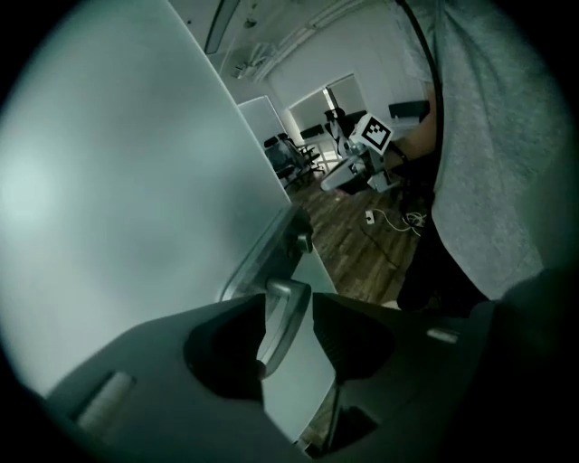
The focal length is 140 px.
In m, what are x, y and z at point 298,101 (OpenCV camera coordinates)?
(0.220, -3.286, 2.761)

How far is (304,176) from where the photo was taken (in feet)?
10.051

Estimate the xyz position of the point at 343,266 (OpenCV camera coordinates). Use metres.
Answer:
(0.485, 0.342, 1.160)

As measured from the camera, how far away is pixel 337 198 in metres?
1.946

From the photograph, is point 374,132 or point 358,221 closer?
point 374,132

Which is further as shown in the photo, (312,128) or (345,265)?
(312,128)

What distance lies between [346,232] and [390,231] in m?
0.446

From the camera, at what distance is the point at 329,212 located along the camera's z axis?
179.3 cm

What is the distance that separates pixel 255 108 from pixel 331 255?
3.757m

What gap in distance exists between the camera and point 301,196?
2.529 meters

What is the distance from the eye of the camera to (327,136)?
2.477m

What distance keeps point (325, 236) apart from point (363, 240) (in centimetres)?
42.9

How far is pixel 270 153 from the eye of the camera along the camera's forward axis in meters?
2.840

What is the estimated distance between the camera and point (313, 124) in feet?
9.689

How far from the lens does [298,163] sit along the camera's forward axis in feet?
9.051

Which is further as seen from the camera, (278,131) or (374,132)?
(278,131)

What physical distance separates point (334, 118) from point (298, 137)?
2251 mm

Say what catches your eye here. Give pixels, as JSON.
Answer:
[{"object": "handle", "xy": [286, 318]}]
